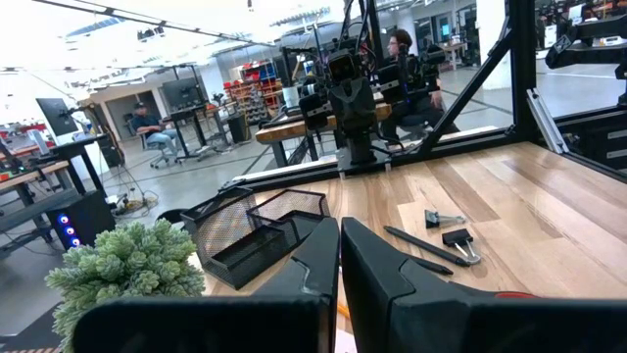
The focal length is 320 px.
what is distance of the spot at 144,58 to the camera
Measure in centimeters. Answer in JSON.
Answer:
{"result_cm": 461.0}
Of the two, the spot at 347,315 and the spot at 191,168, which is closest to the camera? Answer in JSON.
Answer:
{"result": "spot at 347,315"}
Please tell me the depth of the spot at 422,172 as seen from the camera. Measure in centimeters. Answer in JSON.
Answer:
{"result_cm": 68.1}
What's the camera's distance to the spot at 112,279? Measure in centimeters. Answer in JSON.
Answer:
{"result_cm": 31.3}
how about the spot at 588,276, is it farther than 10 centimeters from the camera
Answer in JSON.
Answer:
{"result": true}
